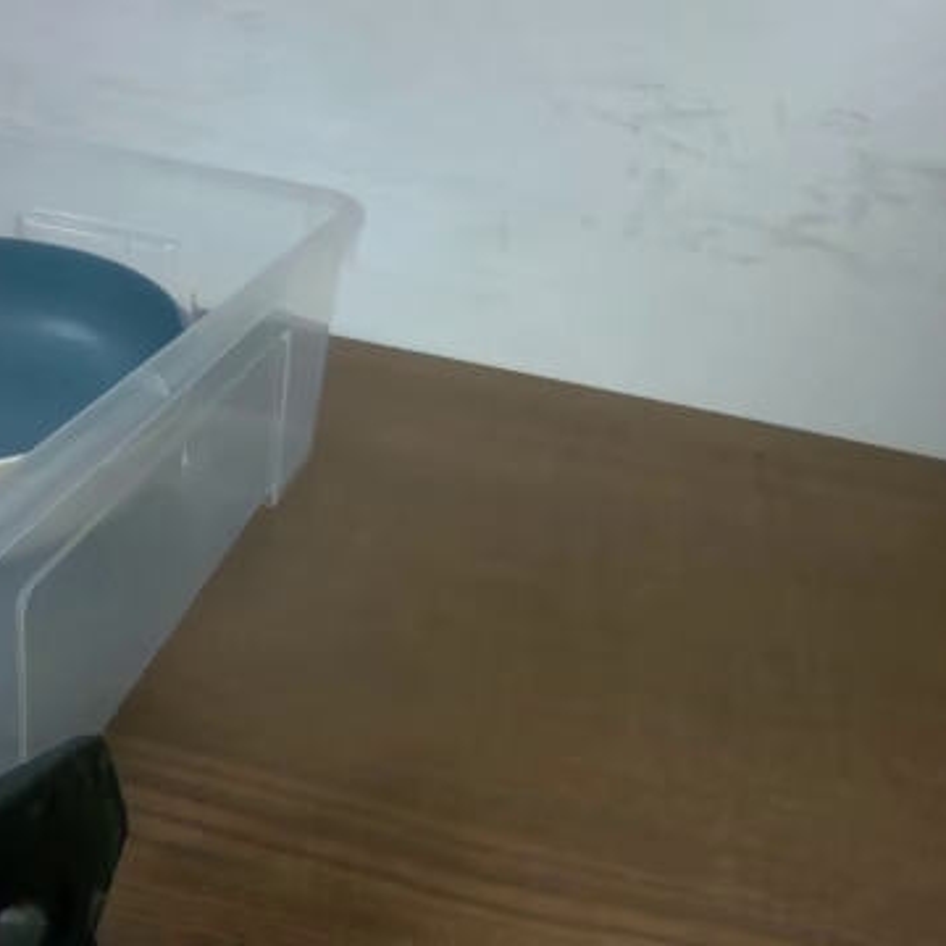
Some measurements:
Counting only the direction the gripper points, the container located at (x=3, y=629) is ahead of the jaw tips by 9.7 cm.
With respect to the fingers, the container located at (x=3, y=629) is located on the left.
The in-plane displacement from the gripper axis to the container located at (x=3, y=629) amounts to 12.8 cm left and 4.8 cm down.
